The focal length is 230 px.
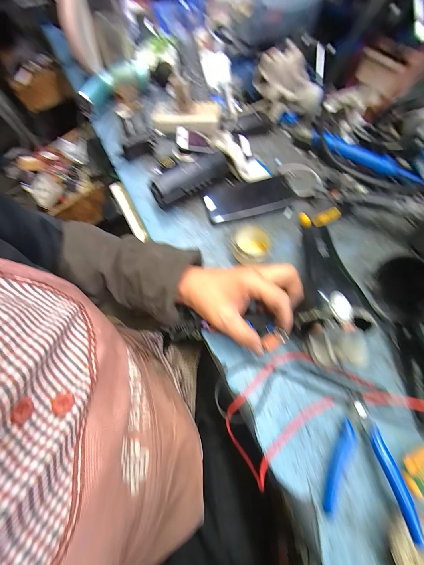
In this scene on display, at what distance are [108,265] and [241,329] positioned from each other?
199 millimetres

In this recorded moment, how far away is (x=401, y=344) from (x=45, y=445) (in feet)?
1.31

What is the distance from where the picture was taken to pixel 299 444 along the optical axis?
25.8 centimetres

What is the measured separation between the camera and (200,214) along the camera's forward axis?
0.42 metres

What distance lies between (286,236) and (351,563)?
0.40 meters

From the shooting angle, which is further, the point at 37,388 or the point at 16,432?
the point at 37,388

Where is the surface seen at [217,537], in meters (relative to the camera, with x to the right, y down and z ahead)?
(0.009, 0.399, 0.352)

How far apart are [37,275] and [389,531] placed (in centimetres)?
41.8

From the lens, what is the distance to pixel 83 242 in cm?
31.2

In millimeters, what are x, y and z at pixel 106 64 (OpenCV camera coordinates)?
(-272, -565, 583)

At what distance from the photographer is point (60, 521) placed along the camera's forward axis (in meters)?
0.15

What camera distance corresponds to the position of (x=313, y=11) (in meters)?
0.49

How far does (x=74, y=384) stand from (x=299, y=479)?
25.2 centimetres

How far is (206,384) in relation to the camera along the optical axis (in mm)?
396

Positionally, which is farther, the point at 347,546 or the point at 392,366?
the point at 392,366

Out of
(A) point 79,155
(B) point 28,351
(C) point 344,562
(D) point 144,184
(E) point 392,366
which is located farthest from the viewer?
(A) point 79,155

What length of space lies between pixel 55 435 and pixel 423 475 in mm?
345

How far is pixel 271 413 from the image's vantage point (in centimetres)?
27.1

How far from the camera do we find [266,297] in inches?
10.15

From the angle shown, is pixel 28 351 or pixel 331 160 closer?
pixel 28 351

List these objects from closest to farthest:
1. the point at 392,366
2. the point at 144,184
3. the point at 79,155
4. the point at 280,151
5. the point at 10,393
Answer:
the point at 10,393 → the point at 392,366 → the point at 144,184 → the point at 280,151 → the point at 79,155

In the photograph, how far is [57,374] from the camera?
184 millimetres

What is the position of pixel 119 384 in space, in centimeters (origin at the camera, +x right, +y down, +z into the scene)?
(-10.1, 11.2, 24.8)
